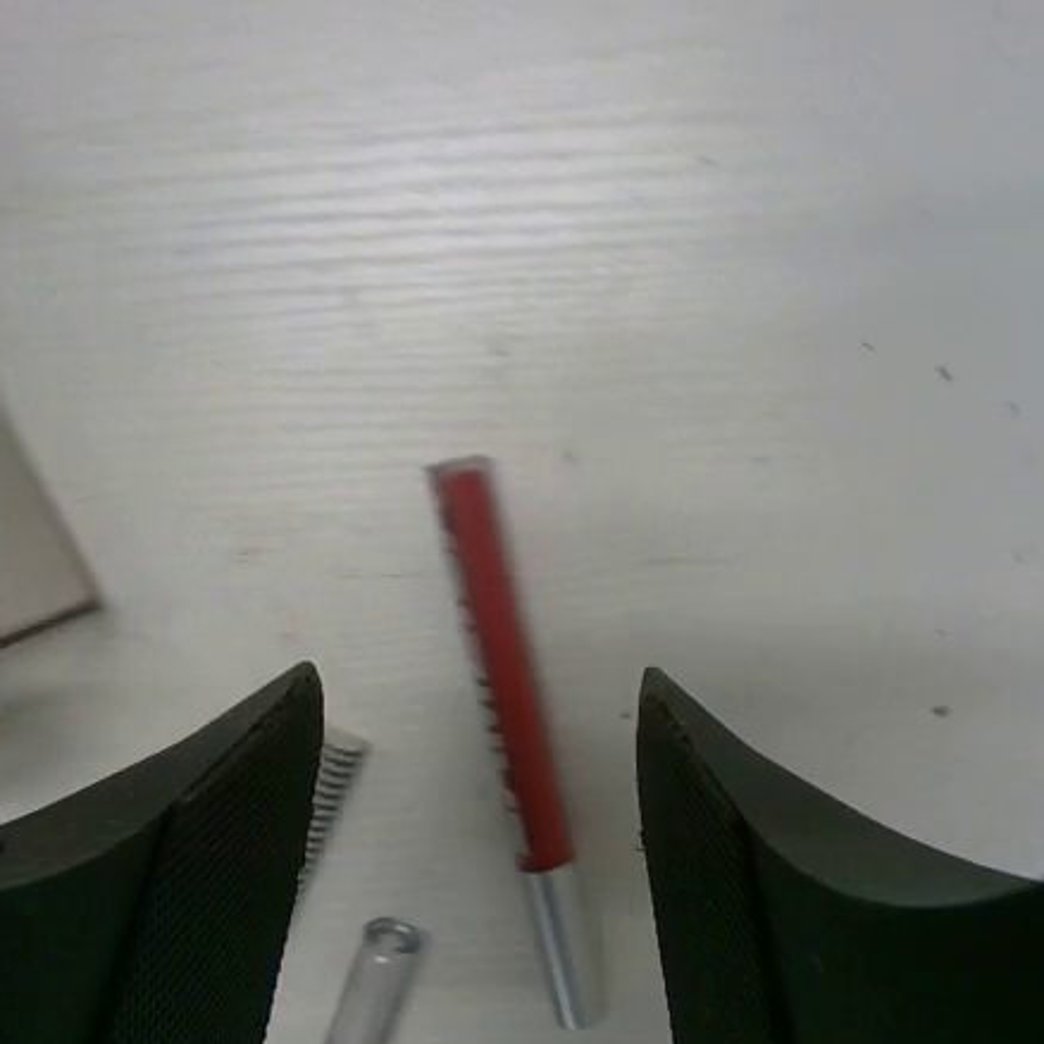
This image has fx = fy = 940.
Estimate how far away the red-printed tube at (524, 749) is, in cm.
22.4
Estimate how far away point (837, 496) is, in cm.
20.4
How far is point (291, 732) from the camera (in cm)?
13.0
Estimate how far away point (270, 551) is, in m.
0.215
